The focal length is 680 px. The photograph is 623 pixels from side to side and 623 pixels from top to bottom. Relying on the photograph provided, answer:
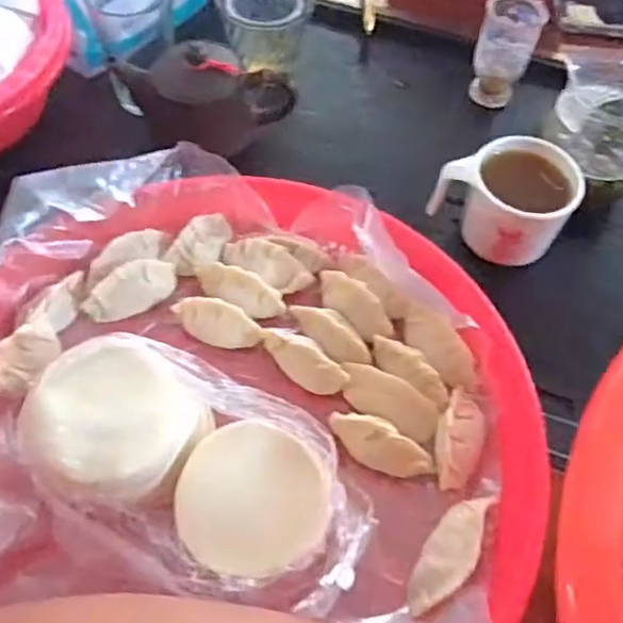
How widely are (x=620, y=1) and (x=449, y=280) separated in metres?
0.442

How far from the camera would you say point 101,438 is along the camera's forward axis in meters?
0.340

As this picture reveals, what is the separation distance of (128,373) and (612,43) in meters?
0.605

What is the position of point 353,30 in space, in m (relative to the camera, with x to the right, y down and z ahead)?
(0.041, -0.278, 0.657)

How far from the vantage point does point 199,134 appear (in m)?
0.562

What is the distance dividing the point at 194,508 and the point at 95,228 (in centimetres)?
21.6

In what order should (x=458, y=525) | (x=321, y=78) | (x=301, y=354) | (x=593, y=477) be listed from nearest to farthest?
1. (x=593, y=477)
2. (x=458, y=525)
3. (x=301, y=354)
4. (x=321, y=78)

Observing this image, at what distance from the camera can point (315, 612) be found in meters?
0.339

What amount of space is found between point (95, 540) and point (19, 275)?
18.5 cm

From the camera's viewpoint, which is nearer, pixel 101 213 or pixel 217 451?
pixel 217 451

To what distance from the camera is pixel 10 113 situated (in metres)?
0.489

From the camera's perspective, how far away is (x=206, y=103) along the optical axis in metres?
0.538

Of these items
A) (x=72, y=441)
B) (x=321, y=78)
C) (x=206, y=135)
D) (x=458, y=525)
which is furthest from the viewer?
(x=321, y=78)

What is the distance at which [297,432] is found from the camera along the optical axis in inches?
14.68

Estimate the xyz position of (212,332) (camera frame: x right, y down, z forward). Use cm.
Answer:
(-6.5, 1.3, 44.7)

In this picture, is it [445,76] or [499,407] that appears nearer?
[499,407]

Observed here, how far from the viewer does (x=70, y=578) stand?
36.1cm

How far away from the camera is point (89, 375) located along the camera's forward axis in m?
0.354

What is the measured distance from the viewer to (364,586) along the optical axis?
380 mm

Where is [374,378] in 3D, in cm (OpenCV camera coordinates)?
(3.9, 4.1, 42.4)

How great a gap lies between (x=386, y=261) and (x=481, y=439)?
0.127 m

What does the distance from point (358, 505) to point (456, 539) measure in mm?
55

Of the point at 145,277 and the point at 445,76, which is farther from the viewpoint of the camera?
the point at 445,76
